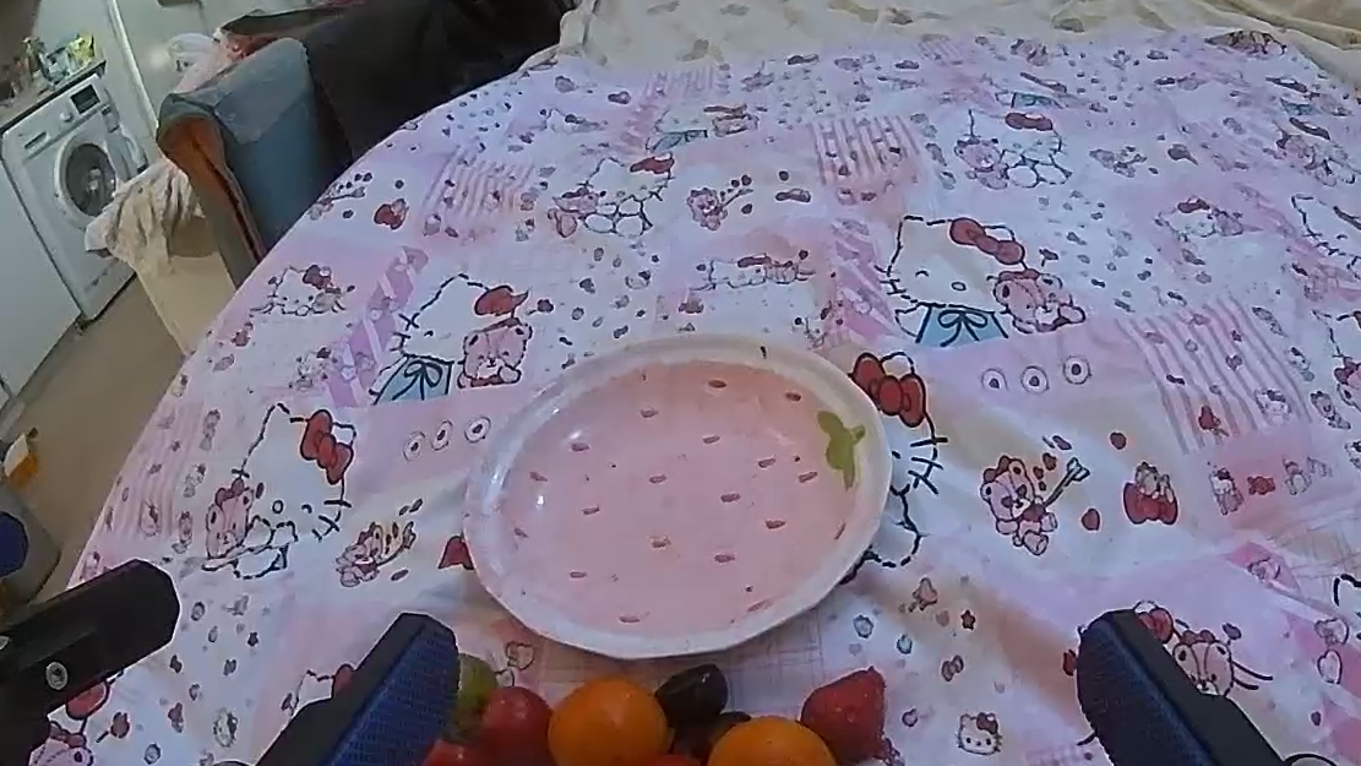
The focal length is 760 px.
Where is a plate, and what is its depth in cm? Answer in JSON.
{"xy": [679, 498], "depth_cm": 36.1}
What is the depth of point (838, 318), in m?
0.409
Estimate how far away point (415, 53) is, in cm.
83.4
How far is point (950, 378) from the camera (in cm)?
37.3
